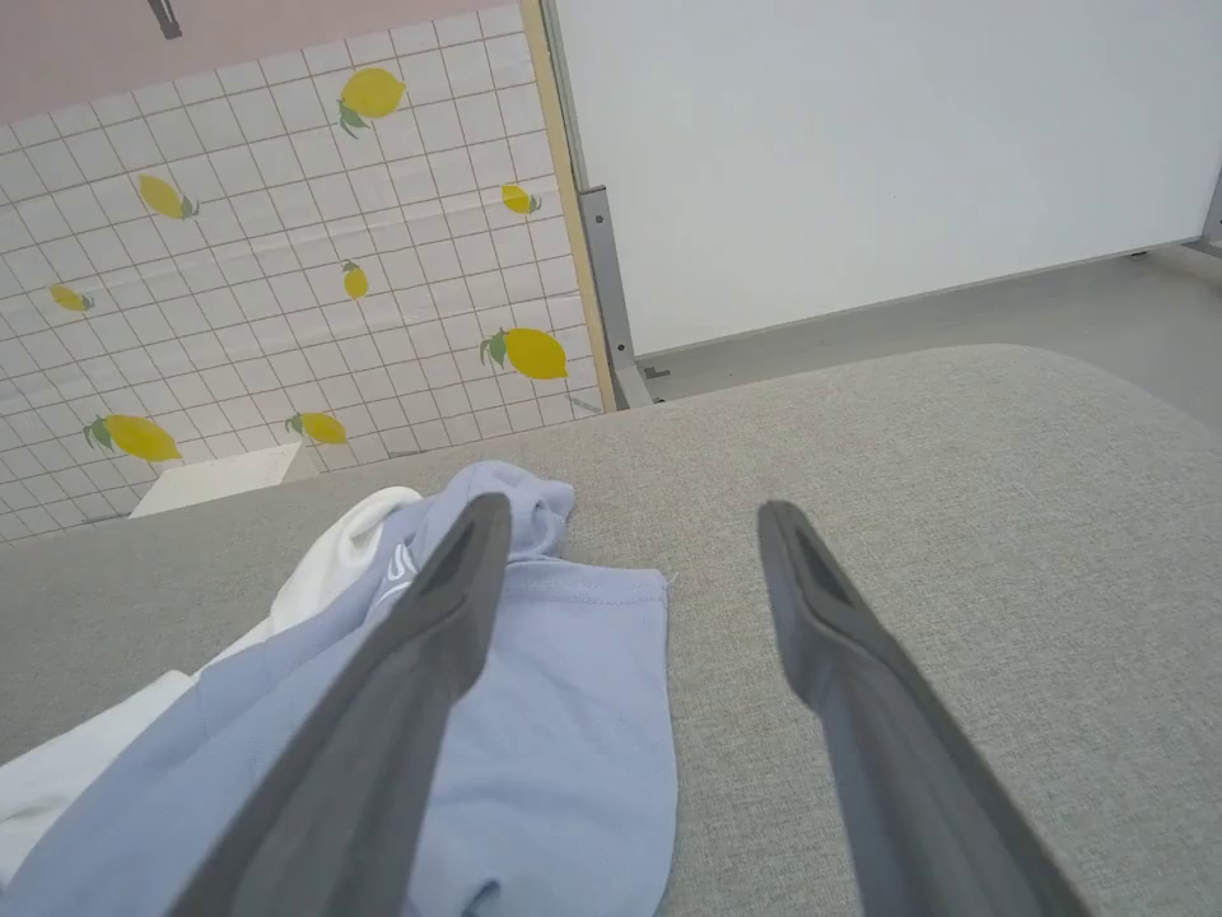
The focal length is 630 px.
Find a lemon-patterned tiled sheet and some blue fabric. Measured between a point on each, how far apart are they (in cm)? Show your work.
Lemon-patterned tiled sheet: pixel (229, 263), depth ≈ 72.4 cm
Blue fabric: pixel (545, 838), depth ≈ 19.7 cm
Difference in the image plane ≈ 55.3 cm
Depth difference = 72.4 - 19.7 = 52.7 cm
Straight-line distance = sqrt(difference in the image plane^2 + depth difference^2) = sqrt(55.3^2 + 52.7^2) = 76.4 cm
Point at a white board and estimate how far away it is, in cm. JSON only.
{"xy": [857, 150], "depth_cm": 90.0}
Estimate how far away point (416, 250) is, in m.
0.740
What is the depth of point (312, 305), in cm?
76.3
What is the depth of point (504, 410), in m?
0.875
